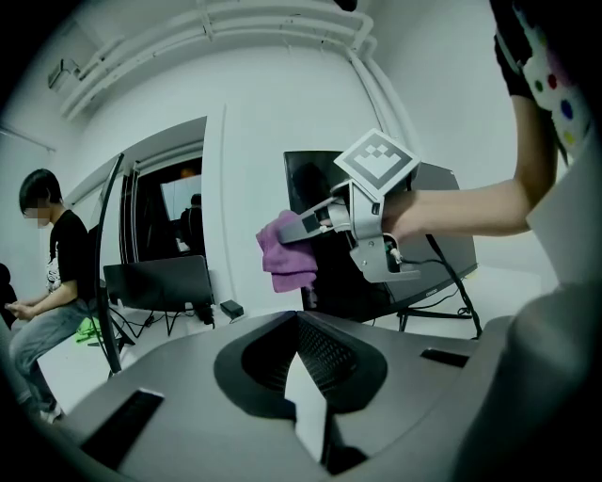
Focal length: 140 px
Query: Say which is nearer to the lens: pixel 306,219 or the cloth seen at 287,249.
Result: pixel 306,219
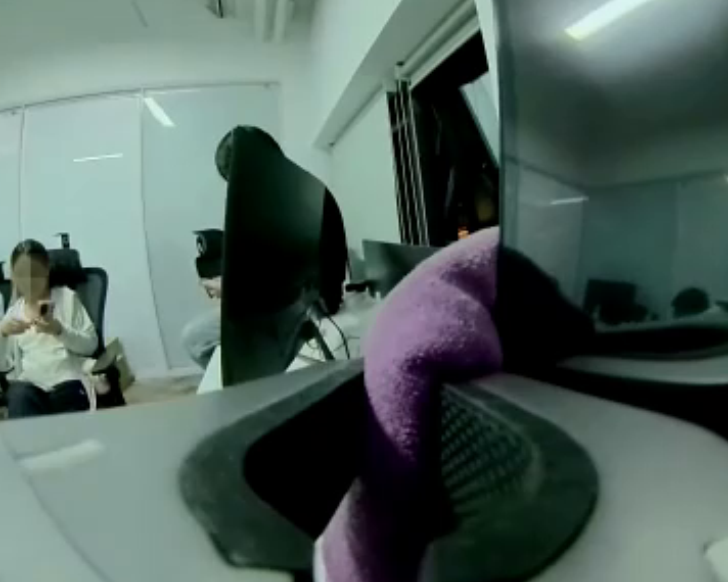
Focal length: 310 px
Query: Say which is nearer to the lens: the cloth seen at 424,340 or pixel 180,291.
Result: cloth seen at 424,340
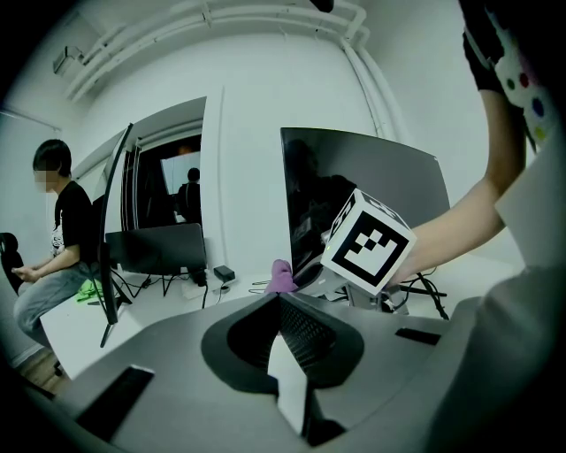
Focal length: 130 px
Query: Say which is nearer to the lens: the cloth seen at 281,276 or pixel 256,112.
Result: cloth seen at 281,276
